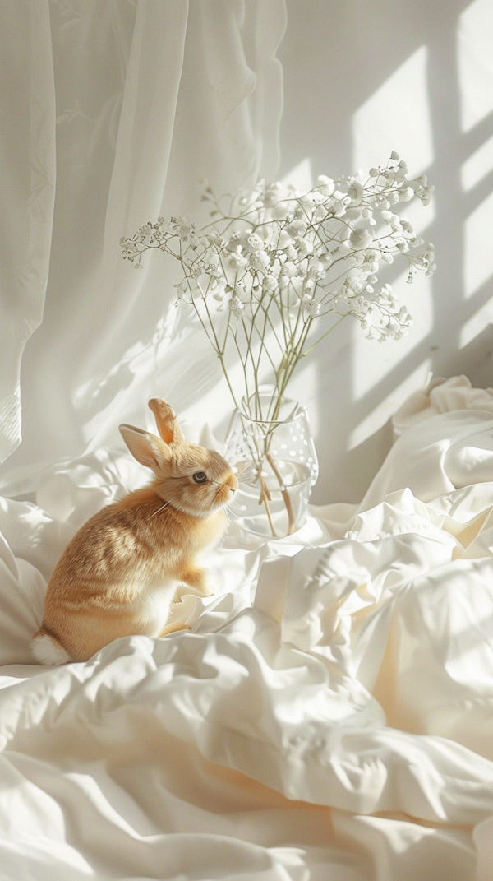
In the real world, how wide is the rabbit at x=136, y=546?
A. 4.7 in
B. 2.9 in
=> A
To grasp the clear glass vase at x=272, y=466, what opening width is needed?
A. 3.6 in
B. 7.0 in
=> A
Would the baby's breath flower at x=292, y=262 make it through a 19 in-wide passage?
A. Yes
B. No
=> A
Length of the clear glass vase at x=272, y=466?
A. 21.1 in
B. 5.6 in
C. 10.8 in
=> B
